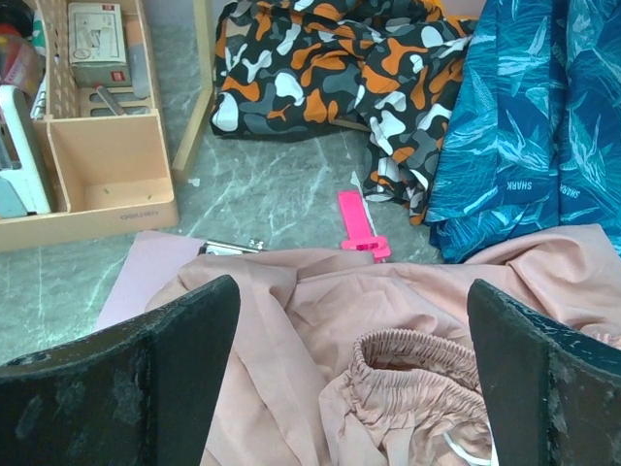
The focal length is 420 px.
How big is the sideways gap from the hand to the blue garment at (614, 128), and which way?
Estimate: 0.252 m right.
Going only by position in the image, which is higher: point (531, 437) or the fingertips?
The fingertips are higher in the image.
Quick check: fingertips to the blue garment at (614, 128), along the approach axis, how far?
0.272 m ahead.
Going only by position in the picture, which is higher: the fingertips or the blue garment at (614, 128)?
The blue garment at (614, 128) is higher in the picture.
